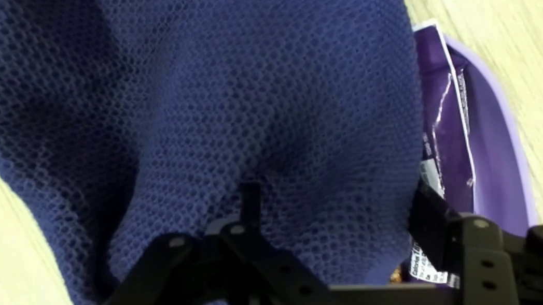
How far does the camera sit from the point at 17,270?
27.3 centimetres

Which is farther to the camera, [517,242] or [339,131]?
[339,131]

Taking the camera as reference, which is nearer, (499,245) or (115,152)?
(499,245)

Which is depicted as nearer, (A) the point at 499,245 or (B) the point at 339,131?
(A) the point at 499,245

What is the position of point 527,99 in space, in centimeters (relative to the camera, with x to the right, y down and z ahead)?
(13.2, -2.7, 19.9)

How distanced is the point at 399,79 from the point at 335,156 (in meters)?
0.041

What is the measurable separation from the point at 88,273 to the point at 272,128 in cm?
11.6

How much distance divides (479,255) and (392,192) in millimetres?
55

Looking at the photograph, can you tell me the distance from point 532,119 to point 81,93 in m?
0.243

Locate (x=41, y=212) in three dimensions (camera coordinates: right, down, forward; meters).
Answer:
(-0.115, 0.030, 0.186)

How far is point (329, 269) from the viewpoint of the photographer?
14.9 cm

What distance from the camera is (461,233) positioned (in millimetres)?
117

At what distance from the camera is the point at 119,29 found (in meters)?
0.224

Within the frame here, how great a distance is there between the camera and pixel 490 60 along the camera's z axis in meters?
0.199

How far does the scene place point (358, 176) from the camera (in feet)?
0.497

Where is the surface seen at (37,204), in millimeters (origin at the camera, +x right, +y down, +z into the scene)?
(-116, 26, 186)

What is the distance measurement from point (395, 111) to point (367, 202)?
3.9 cm

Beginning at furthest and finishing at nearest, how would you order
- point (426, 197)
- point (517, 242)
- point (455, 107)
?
point (455, 107) → point (426, 197) → point (517, 242)

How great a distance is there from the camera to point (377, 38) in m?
0.159

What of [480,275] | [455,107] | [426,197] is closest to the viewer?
[480,275]

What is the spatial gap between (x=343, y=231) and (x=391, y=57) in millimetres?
74

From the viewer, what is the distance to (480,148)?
0.193 m

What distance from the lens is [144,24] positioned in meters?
0.219
